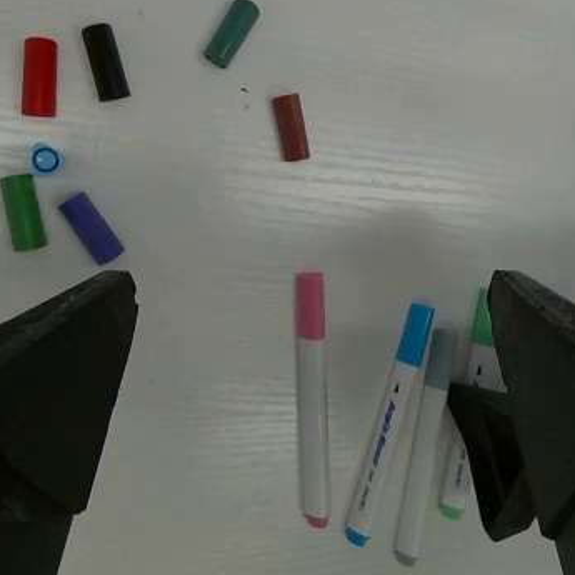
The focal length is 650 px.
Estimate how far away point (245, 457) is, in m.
0.301
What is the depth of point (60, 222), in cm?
26.5
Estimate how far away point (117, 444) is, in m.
0.278
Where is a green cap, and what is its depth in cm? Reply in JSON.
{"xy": [477, 334], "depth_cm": 34.7}
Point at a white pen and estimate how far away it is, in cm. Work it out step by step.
Pixel: (444, 339)
Edge pixels: (405, 563), (447, 329)
Span in the image = √((447 - 405)² + (563 - 329)²) = 238 px
True span ≈ 12.4 cm
Distance = focal length · true span / span in the image = 650 · 12.4 / 238 = 33.9 cm
